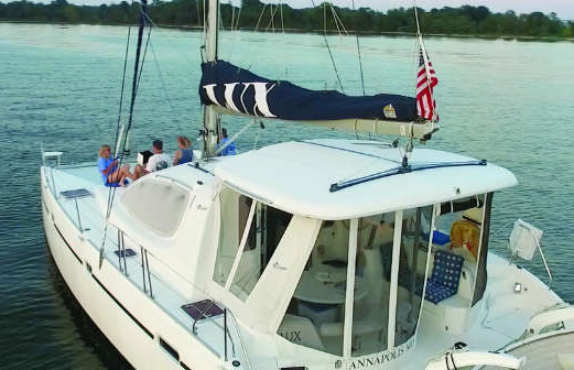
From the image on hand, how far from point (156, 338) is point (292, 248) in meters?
2.09

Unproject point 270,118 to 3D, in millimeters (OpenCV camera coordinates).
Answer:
(-203, -825, 7321)

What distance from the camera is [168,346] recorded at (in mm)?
6350

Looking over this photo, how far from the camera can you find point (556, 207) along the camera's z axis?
15.6 m

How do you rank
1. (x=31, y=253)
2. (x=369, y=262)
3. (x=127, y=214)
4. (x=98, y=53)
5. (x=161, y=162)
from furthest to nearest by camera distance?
(x=98, y=53), (x=31, y=253), (x=161, y=162), (x=127, y=214), (x=369, y=262)

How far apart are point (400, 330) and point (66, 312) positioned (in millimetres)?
5929

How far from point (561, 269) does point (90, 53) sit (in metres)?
42.6

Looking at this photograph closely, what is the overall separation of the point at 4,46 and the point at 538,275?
158ft

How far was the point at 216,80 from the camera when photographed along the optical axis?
829 cm

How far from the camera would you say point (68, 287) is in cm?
977

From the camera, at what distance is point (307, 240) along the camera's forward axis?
5398 millimetres

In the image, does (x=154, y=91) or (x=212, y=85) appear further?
(x=154, y=91)

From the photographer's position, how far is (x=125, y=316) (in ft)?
23.5

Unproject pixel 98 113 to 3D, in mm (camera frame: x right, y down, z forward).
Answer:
(-8018, -3022, 25354)

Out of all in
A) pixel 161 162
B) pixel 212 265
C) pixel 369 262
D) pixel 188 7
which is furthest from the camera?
pixel 188 7

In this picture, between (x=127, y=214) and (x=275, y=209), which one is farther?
(x=127, y=214)

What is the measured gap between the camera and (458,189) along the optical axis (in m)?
5.52

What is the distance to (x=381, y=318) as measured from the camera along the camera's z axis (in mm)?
5562

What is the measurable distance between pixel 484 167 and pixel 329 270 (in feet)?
6.76

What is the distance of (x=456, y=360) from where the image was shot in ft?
15.5

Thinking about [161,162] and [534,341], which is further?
[161,162]

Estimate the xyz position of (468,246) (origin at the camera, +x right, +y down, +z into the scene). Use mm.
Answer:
(2125, 715, 6826)

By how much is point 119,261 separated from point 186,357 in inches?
79.1
